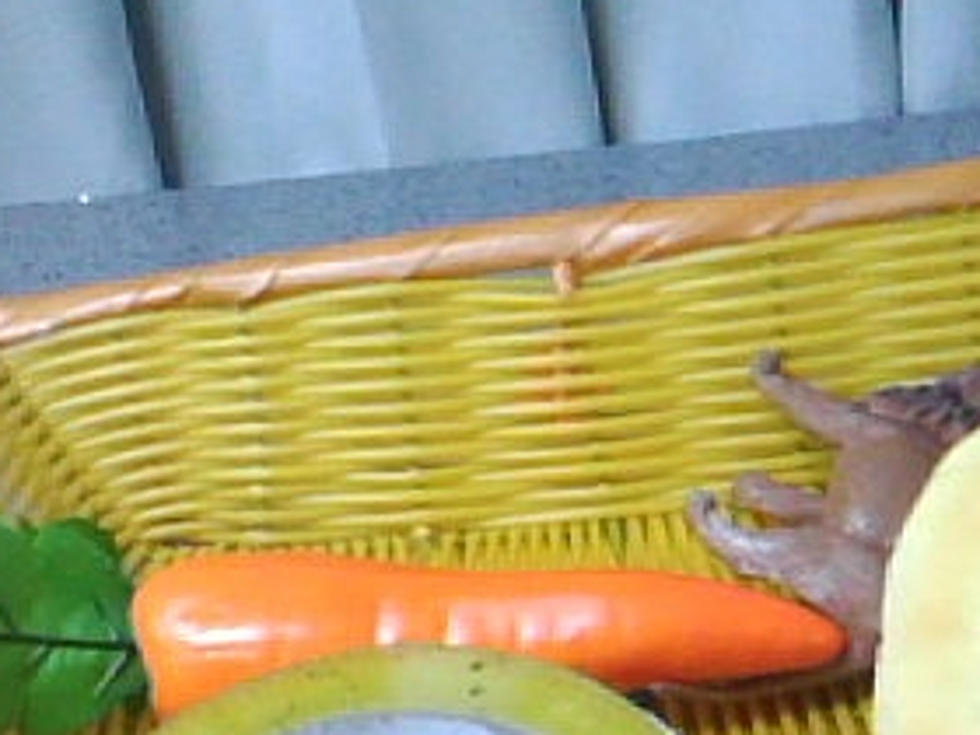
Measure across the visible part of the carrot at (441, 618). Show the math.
True span ≈ 13.2 cm
Endpoints: (136, 637), (789, 598)
Span in pixels = √((789 - 136)² + (637 - 598)²) = 654 px
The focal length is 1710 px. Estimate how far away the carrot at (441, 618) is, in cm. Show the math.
Distance from the camera = focal length · true span / span in pixels = 1710 · 13.2 / 654 = 34.5 cm
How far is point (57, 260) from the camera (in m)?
0.59
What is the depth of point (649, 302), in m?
0.41
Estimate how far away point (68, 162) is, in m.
0.63
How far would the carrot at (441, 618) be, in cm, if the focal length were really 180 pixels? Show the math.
Distance from the camera = focal length · true span / span in pixels = 180 · 13.2 / 654 = 3.6 cm
